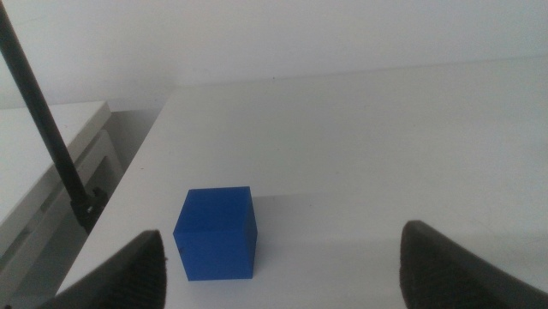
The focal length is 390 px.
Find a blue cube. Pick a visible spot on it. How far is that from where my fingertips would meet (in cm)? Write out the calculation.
Where the fingertips would meet: pixel (287, 255), depth ≈ 11.9 cm
Blue cube: pixel (217, 233), depth ≈ 25.2 cm
Ahead = object depth - fingertip depth = 25.2 - 11.9 = 13.3 cm
Right of the fingertips ≈ -4.1 cm
Down from the fingertips ≈ 2.0 cm
Straight-line distance = √(ahead² + right² + down²) = √(13.3² + (-4.1)² + 2.0²) = 14.1 cm
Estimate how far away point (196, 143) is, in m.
0.457
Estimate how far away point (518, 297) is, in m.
0.073
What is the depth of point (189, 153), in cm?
44.2
